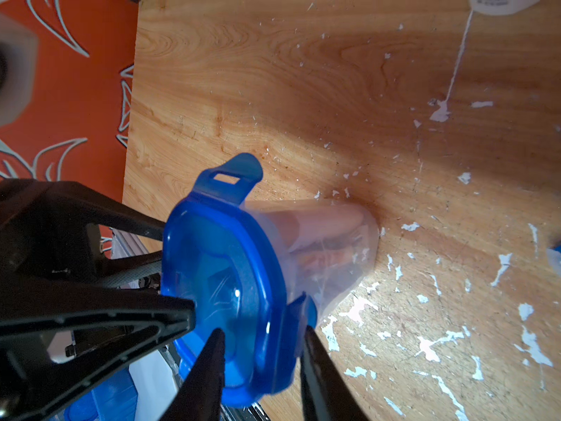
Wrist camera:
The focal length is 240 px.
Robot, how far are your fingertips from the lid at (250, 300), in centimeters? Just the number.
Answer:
1.8
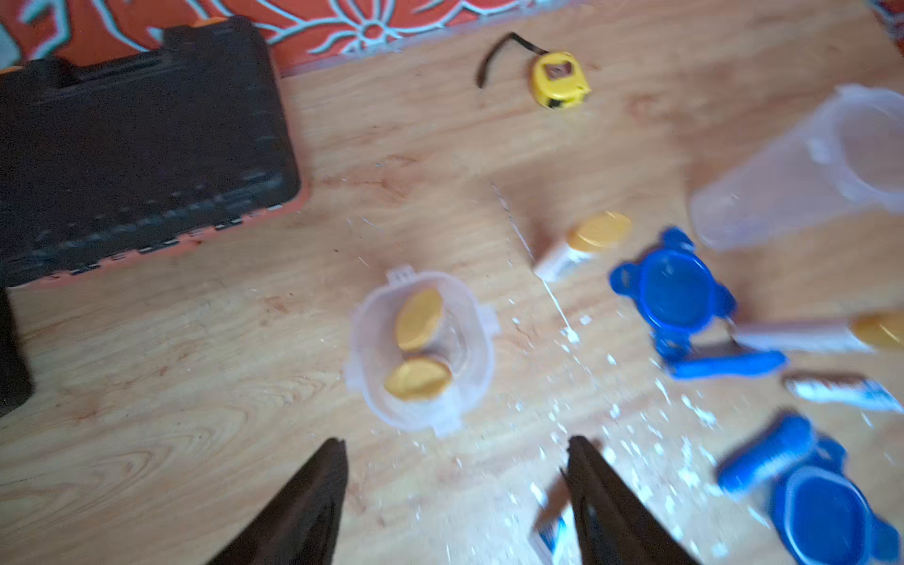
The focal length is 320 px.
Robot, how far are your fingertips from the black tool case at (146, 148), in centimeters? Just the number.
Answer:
37.1
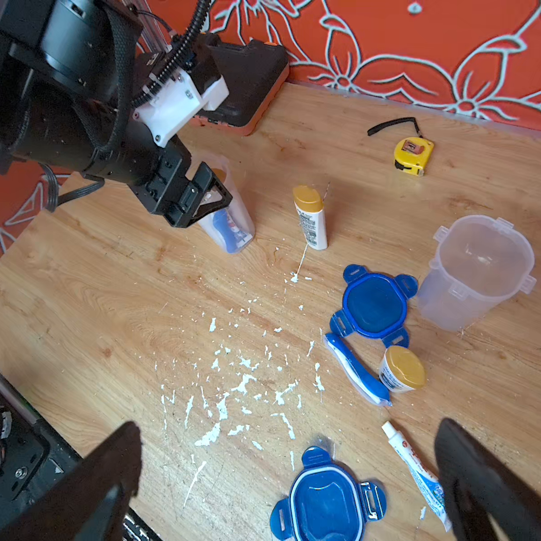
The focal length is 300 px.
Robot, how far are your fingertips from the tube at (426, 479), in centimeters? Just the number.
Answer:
31.5
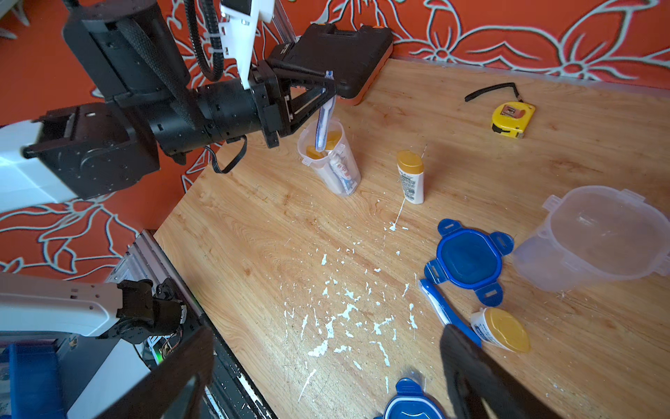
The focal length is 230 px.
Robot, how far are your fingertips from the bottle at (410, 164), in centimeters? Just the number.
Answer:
27.9
